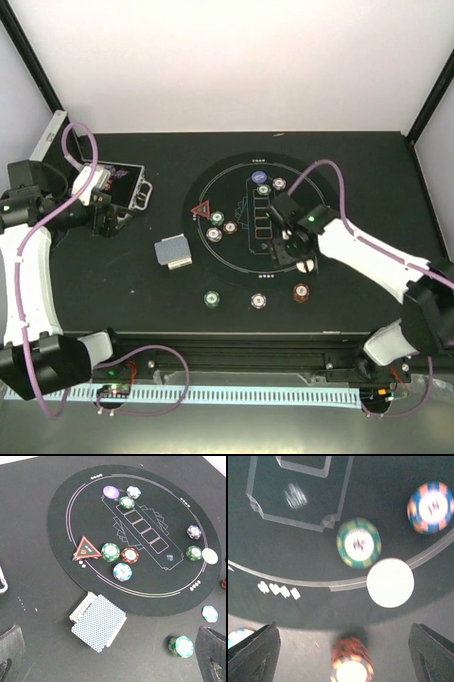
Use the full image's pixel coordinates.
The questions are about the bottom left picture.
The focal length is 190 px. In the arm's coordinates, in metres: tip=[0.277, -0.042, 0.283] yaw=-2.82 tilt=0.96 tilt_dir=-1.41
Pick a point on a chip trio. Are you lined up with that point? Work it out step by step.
Chip trio: at (130, 555)
Spot straight below the gripper: (75, 663)
Error right in the picture ≈ 0.106 m
Error up in the picture ≈ 0.233 m
Picture right, in the arm's axes = (cos(yaw), sin(yaw)) = (cos(-2.82), sin(-2.82)) = (-0.949, -0.316)
Picture up, in the arm's axes = (-sin(yaw), cos(yaw)) = (0.316, -0.949)
Move = error right * picture right + error up * picture up = 0.106 * (-0.949, -0.316) + 0.233 * (0.316, -0.949) = (-0.027, -0.255) m
Target = tip + move = (0.277, -0.042) + (-0.027, -0.255) = (0.250, -0.297) m
Length of the move = sqrt((-0.027)^2 + (-0.255)^2) = 0.256 m
Lined up (within 0.02 m)? 0.256 >= 0.02, so no
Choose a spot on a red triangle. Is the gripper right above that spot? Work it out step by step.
Red triangle: at (87, 549)
Spot straight below the gripper: (75, 663)
Error right in the picture ≈ 0.003 m
Error up in the picture ≈ 0.232 m
Picture right, in the arm's axes = (cos(yaw), sin(yaw)) = (cos(-2.82), sin(-2.82)) = (-0.949, -0.316)
Picture up, in the arm's axes = (-sin(yaw), cos(yaw)) = (0.316, -0.949)
Move = error right * picture right + error up * picture up = 0.003 * (-0.949, -0.316) + 0.232 * (0.316, -0.949) = (0.070, -0.221) m
Target = tip + move = (0.277, -0.042) + (0.070, -0.221) = (0.347, -0.263) m
Length of the move = sqrt(0.070^2 + (-0.221)^2) = 0.232 m
Lined up (within 0.02 m)? 0.232 >= 0.02, so no
